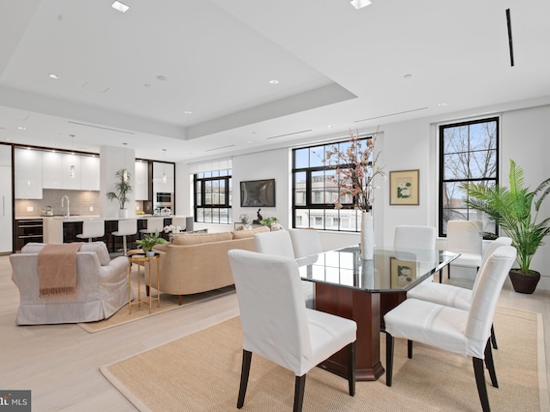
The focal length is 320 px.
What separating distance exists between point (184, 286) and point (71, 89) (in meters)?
3.51

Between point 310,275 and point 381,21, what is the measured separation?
6.82 feet

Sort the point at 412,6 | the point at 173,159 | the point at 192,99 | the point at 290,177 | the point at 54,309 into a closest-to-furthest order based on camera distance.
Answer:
the point at 412,6 → the point at 54,309 → the point at 192,99 → the point at 290,177 → the point at 173,159

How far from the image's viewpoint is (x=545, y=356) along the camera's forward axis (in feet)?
8.11

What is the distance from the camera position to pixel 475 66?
131 inches

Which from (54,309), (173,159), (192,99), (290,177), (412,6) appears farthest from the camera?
(173,159)

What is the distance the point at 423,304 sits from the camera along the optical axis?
2.25 m

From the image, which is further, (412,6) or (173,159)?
(173,159)

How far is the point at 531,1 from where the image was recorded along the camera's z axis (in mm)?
2267

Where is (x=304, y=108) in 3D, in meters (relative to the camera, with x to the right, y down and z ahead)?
(0.46, -1.52, 4.94)

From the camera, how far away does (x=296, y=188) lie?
749cm

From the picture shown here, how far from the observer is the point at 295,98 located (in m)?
5.08

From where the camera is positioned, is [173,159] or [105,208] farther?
[173,159]

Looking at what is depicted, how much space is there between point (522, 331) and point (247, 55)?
158 inches

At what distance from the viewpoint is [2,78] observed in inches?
169

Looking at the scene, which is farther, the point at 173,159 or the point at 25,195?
the point at 173,159

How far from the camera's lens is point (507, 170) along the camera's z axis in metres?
4.60

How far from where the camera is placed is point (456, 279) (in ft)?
16.1

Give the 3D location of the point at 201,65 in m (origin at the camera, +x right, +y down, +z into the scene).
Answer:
(-0.91, -1.76, 3.93)

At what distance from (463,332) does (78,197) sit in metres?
9.55

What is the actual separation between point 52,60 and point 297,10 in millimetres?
3180

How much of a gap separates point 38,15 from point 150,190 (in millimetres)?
7254

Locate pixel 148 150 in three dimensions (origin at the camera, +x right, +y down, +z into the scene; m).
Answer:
(-3.31, -1.46, 8.25)
